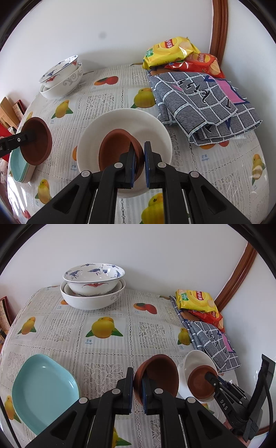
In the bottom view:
> Tell me if the brown bowl at column 159, row 375 is nearer to the camera than 0.09m. Yes or no?
No.
> depth of the fruit-print tablecloth at column 104, row 331
Measure in m. A rough figure will do.
Roughly 0.25m.
> Hey, which is nearer the camera, the point at column 74, row 316 or the point at column 108, row 262?
The point at column 74, row 316.
> which is deeper the blue-patterned bowl at column 93, row 275 or the point at column 192, row 378
The blue-patterned bowl at column 93, row 275.
> Distance from camera: which is greater, the point at column 214, row 331 or the point at column 70, row 332?
The point at column 214, row 331.
> Determine the distance from the blue-patterned bowl at column 93, row 275 to the point at column 108, row 262. Measure in m. A rough figure will do.
Roughly 0.08m.
> Work out how far the point at column 214, row 331 is from the fruit-print tablecloth at column 104, row 331. Measure in m. A rough figure will do.
Roughly 0.38m.
